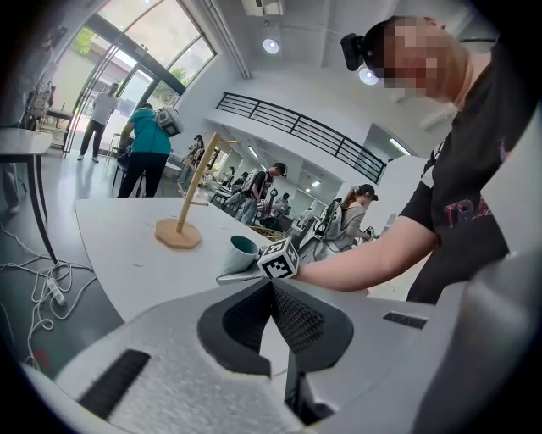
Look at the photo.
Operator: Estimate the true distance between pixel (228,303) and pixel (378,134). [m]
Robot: 5.119 meters.
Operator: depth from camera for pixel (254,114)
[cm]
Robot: 342.3 centimeters.
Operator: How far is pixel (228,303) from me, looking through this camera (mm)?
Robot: 63 millimeters.
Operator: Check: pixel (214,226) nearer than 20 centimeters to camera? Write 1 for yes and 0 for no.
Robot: 0
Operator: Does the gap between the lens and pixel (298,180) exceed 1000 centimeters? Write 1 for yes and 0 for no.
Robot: 0
